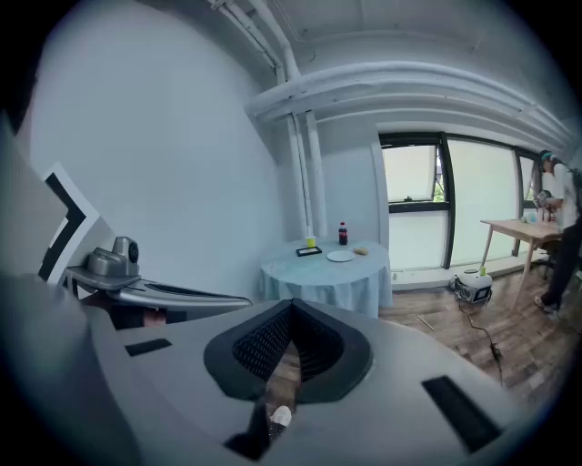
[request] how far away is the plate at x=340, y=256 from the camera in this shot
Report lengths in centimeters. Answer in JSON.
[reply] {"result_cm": 73.2}
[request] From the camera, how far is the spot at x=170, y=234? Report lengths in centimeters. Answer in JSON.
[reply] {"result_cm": 50.6}
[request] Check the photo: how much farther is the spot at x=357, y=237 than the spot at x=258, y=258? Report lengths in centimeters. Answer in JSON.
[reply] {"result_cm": 22.9}
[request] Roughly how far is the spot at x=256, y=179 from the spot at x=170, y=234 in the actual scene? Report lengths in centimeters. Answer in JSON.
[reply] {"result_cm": 82.5}
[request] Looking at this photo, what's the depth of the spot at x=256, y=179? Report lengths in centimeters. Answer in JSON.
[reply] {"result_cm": 113.7}
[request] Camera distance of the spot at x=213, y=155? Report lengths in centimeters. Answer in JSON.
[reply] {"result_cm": 72.6}
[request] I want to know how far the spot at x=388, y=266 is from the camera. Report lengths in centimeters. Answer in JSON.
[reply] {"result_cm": 59.4}
